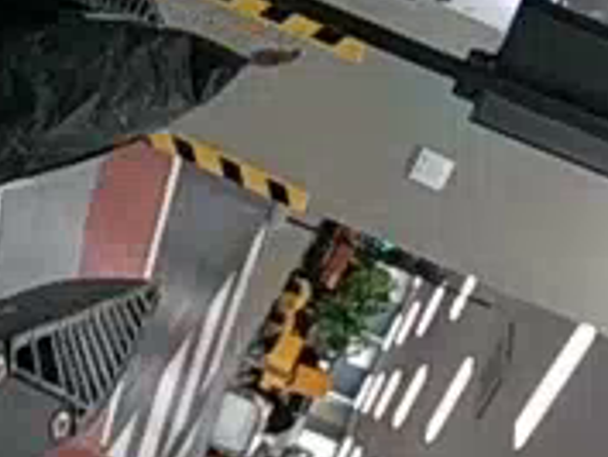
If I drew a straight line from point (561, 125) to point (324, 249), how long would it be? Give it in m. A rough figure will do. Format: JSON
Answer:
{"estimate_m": 8.1}
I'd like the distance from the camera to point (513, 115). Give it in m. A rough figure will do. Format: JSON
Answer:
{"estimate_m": 1.6}
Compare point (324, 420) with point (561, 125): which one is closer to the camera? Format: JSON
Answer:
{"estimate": "point (561, 125)"}
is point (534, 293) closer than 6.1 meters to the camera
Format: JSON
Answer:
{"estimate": true}
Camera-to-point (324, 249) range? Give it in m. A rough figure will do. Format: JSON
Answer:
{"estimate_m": 9.6}
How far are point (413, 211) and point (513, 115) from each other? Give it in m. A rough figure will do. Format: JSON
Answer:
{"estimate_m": 0.9}
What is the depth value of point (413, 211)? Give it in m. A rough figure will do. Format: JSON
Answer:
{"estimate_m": 2.5}
